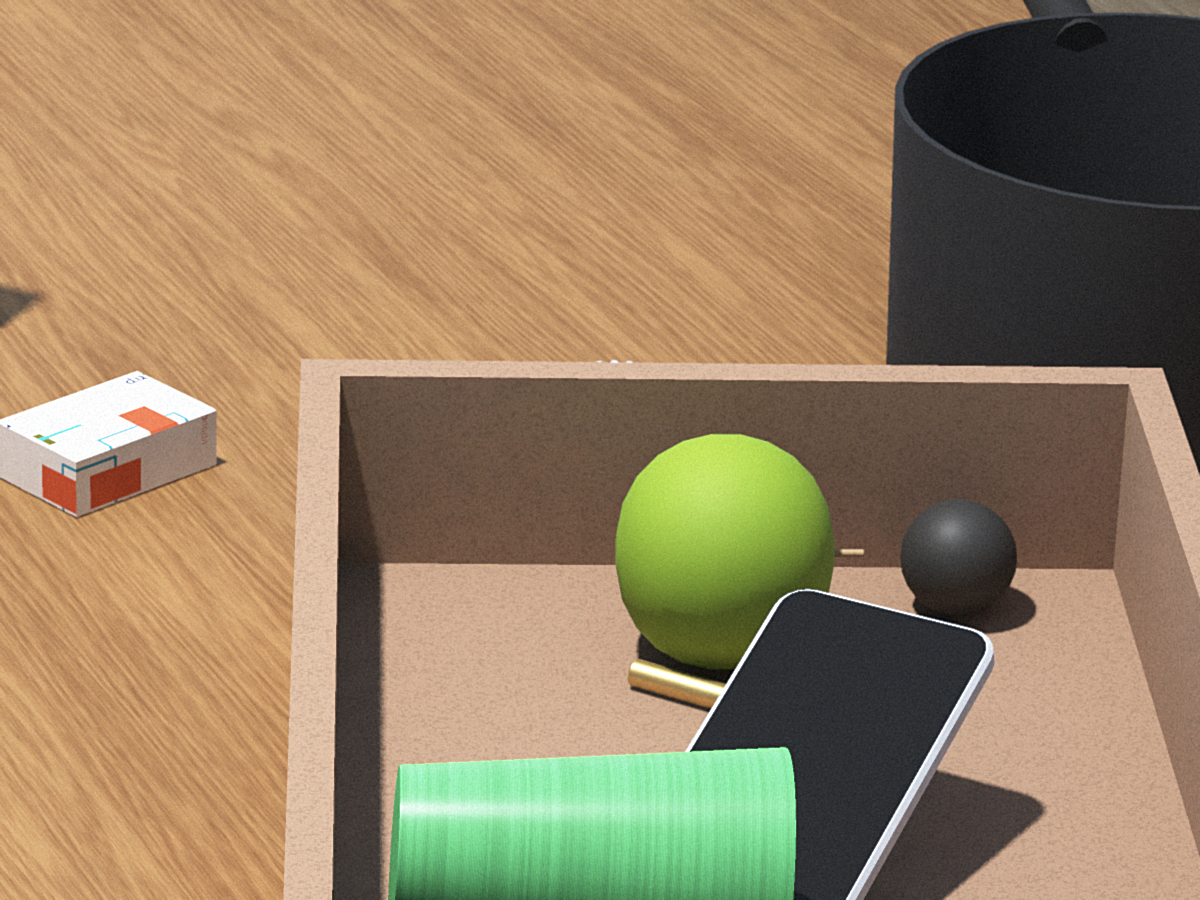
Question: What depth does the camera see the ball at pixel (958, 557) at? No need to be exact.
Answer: approximately 1.7 m

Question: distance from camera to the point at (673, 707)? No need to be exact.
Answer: approximately 1.6 m

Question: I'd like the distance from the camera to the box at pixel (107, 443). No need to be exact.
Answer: approximately 1.8 m

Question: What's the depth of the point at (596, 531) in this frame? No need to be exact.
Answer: approximately 1.7 m

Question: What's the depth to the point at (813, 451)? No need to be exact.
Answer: approximately 1.7 m

